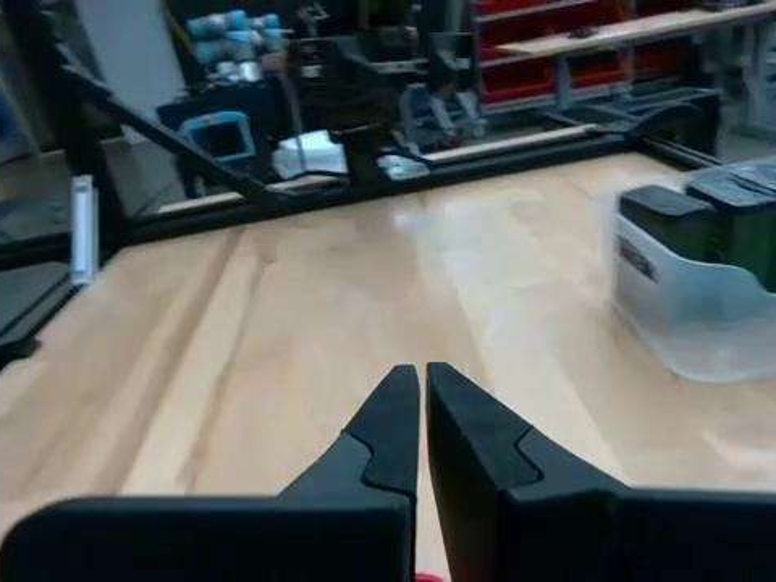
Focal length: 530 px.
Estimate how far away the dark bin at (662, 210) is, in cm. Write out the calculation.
Real size ≈ 5.6 cm
Edge pixels: (620, 203), (708, 234)
Apparent size = √((708 - 620)² + (234 - 203)²) = 93 px
Depth = focal length · real size / apparent size = 530 · 5.6 / 93 = 31.9 cm
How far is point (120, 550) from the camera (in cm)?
3.6
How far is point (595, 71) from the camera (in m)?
3.50
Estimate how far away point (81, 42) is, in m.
4.42
